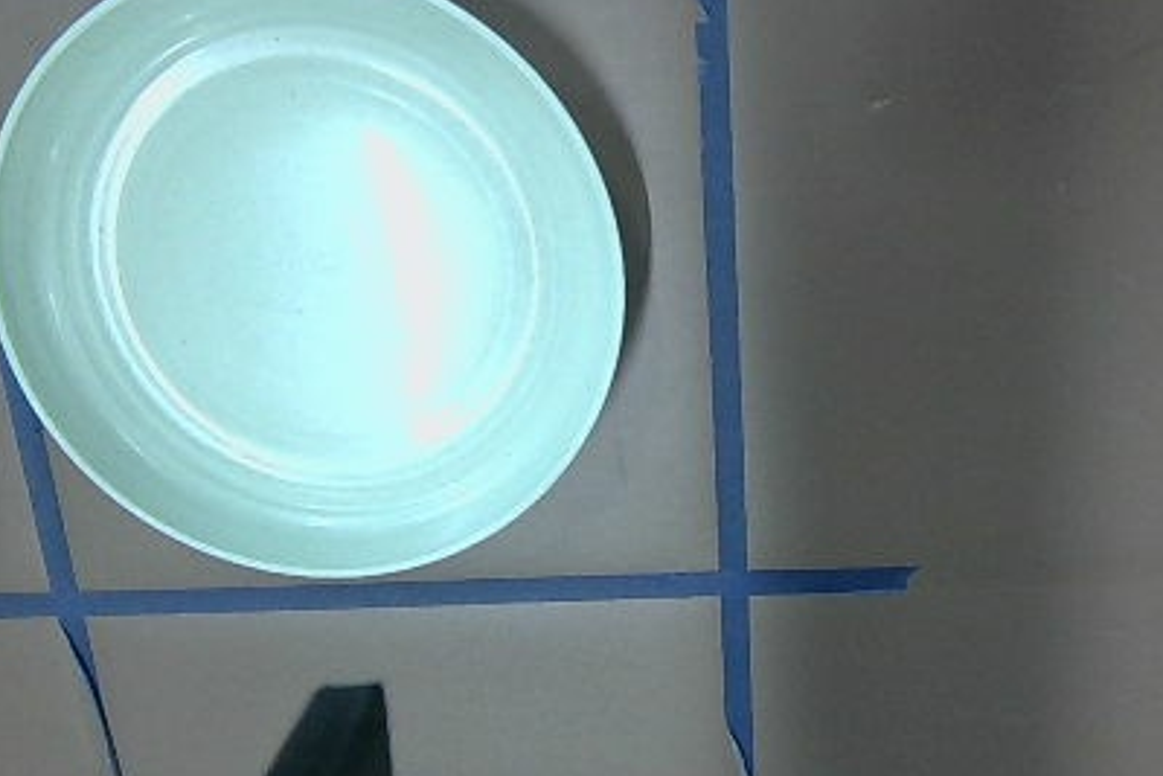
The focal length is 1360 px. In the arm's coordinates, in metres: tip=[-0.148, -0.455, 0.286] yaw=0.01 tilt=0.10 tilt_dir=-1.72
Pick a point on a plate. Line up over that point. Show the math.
Plate: pixel (303, 257)
Where the gripper would land: (767, 227)
Offset right in the image ≈ -0.148 m
Offset up in the image ≈ -0.006 m
Image right, in the arm's axes = (cos(yaw), sin(yaw)) = (cos(0.01), sin(0.01)) = (1.000, 0.010)
Image up, in the arm's axes = (-sin(yaw), cos(yaw)) = (-0.010, 1.000)
Move = offset right × image right + offset up × image up = -0.148 × (1.000, 0.010) + (-0.006) × (-0.010, 1.000) = (-0.148, -0.007) m
New position = tip + move = (-0.148, -0.455) + (-0.148, -0.007) = (-0.296, -0.462) m
Length of the move = √((-0.148)² + (-0.007)²) = 0.148 m
Lined up before the move (within 0.02 m)? 0.148 ≥ 0.02, so no
